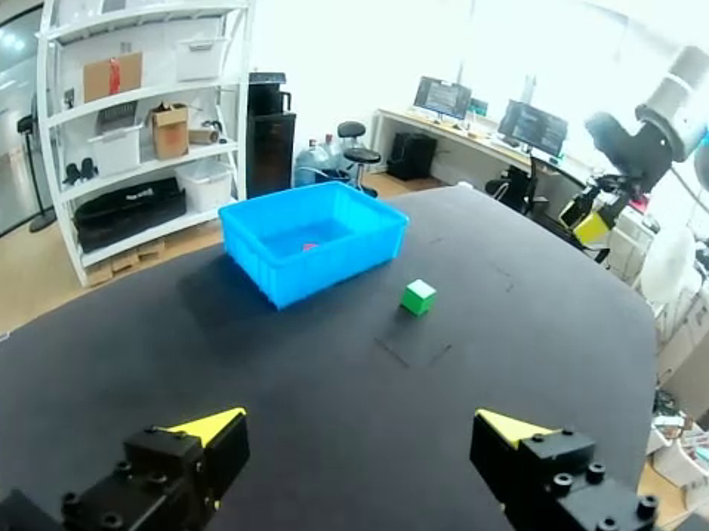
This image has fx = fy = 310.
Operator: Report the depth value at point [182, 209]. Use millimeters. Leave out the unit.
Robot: 1663
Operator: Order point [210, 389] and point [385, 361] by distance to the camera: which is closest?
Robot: point [210, 389]
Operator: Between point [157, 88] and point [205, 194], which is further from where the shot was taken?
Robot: point [205, 194]
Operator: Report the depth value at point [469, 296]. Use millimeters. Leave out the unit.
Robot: 437
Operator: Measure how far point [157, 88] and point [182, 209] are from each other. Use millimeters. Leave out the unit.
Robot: 767
